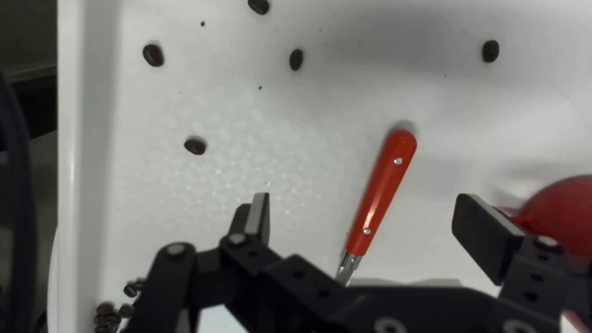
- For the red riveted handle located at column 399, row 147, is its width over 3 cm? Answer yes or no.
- no
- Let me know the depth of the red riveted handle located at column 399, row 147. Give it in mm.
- 194 mm
